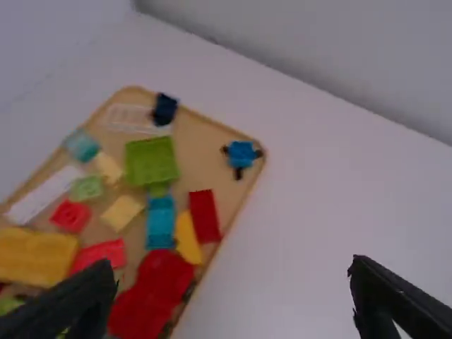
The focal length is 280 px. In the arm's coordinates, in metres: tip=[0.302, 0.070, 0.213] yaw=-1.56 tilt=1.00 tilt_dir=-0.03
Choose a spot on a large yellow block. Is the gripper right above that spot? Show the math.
Large yellow block: at (35, 254)
Spot straight below the gripper: (219, 318)
Gap right in the picture ≈ -0.206 m
Gap up in the picture ≈ 0.060 m
Picture right, in the arm's axes = (cos(yaw), sin(yaw)) = (cos(-1.56), sin(-1.56)) = (0.011, -1.000)
Picture up, in the arm's axes = (-sin(yaw), cos(yaw)) = (1.000, 0.011)
Move = gap right * picture right + gap up * picture up = -0.206 * (0.011, -1.000) + 0.060 * (1.000, 0.011) = (0.058, 0.207) m
Target = tip + move = (0.302, 0.070) + (0.058, 0.207) = (0.360, 0.277) m
Distance to move = sqrt(0.058^2 + 0.207^2) = 0.215 m
Lined up (within 0.02 m)? 0.215 >= 0.02, so no
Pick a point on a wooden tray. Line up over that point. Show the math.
Wooden tray: at (248, 181)
Spot straight below the gripper: (219, 318)
Gap right in the picture ≈ 0.037 m
Gap up in the picture ≈ 0.171 m
Picture right, in the arm's axes = (cos(yaw), sin(yaw)) = (cos(-1.56), sin(-1.56)) = (0.011, -1.000)
Picture up, in the arm's axes = (-sin(yaw), cos(yaw)) = (1.000, 0.011)
Move = gap right * picture right + gap up * picture up = 0.037 * (0.011, -1.000) + 0.171 * (1.000, 0.011) = (0.171, -0.035) m
Target = tip + move = (0.302, 0.070) + (0.171, -0.035) = (0.473, 0.035) m
Distance to move = sqrt(0.171^2 + (-0.035)^2) = 0.175 m
Lined up before the move (within 0.02 m)? 0.175 >= 0.02, so no
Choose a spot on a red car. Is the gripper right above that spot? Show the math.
Red car: at (152, 294)
Spot straight below the gripper: (219, 318)
Gap right in the picture ≈ -0.070 m
Gap up in the picture ≈ 0.021 m
Picture right, in the arm's axes = (cos(yaw), sin(yaw)) = (cos(-1.56), sin(-1.56)) = (0.011, -1.000)
Picture up, in the arm's axes = (-sin(yaw), cos(yaw)) = (1.000, 0.011)
Move = gap right * picture right + gap up * picture up = -0.070 * (0.011, -1.000) + 0.021 * (1.000, 0.011) = (0.020, 0.070) m
Target = tip + move = (0.302, 0.070) + (0.020, 0.070) = (0.322, 0.140) m
Distance to move = sqrt(0.020^2 + 0.070^2) = 0.073 m
Lined up (within 0.02 m)? 0.073 >= 0.02, so no
